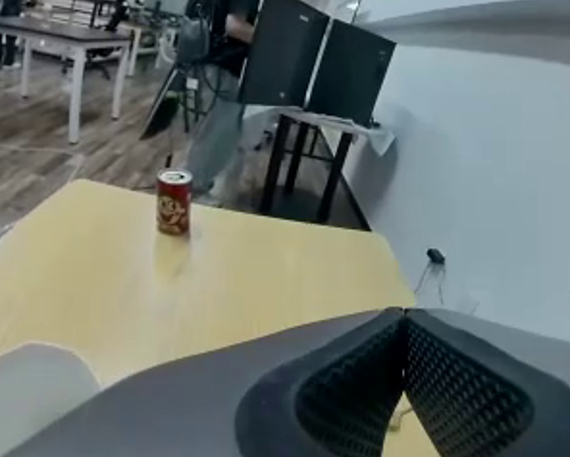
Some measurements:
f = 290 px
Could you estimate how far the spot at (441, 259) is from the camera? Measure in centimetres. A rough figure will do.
Depth: 111 cm.
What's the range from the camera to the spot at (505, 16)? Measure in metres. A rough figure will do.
0.73 m.
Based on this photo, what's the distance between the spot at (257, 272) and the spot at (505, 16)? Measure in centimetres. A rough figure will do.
Approximately 129 cm.
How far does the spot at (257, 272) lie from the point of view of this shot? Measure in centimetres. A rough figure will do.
Depth: 45 cm.
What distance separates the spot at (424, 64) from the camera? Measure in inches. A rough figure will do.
Depth: 55 in.
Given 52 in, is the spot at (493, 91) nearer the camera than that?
Yes
